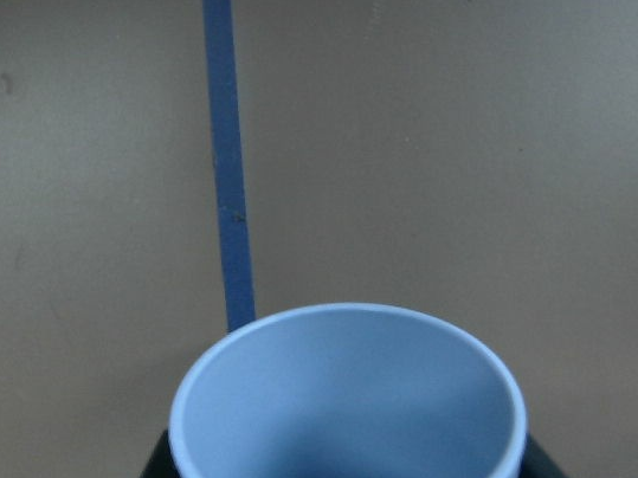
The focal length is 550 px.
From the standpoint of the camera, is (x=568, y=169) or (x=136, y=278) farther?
(x=568, y=169)

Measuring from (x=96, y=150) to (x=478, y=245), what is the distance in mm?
138

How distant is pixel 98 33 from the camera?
0.185 meters

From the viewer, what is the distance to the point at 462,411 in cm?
16.2

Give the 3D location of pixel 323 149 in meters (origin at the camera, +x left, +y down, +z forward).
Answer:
(-0.002, -0.032, 0.195)

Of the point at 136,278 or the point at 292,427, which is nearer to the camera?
the point at 292,427

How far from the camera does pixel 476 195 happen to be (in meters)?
0.202

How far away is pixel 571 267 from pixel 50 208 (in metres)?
0.186

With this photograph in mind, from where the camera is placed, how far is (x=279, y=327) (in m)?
0.166

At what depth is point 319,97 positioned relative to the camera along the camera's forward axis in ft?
0.640

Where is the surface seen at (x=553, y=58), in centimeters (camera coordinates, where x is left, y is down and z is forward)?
(-8.7, -6.7, 20.8)

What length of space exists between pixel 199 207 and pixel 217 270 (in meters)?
0.022

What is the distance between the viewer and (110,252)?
0.603 feet

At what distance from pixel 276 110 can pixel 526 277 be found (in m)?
0.109

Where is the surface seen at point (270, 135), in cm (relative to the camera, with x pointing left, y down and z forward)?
(1.7, -3.6, 19.2)

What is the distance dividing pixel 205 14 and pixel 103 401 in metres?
0.137

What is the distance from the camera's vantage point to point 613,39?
0.211 metres

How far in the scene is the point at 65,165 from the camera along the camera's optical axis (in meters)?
0.183

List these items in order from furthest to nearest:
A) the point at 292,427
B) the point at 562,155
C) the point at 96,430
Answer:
the point at 562,155 > the point at 96,430 > the point at 292,427

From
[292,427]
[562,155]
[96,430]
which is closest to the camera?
[292,427]

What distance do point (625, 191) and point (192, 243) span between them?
16.1 cm

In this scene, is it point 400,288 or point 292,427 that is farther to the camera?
point 400,288

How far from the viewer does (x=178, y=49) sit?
0.620 feet
